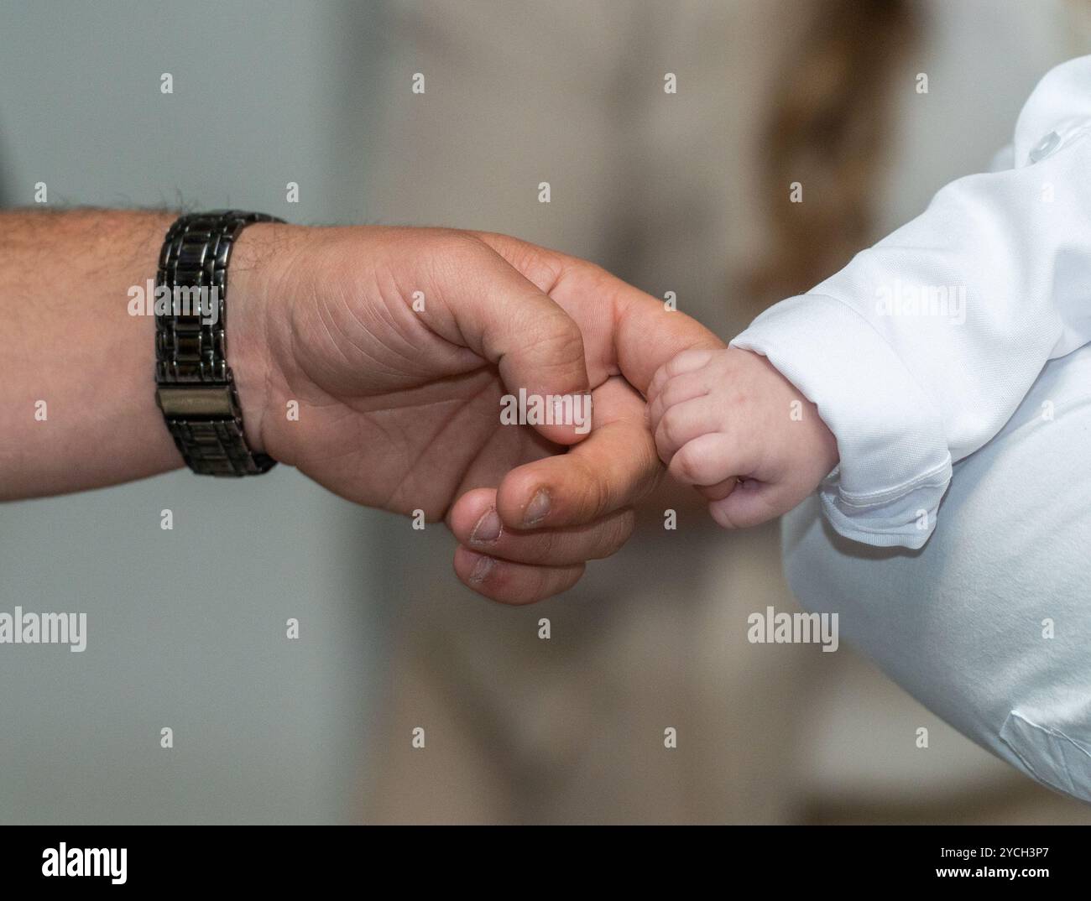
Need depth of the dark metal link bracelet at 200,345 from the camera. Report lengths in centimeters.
37.5 centimeters
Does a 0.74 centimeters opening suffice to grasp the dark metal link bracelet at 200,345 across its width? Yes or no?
no
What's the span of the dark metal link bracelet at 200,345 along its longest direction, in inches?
2.6 inches
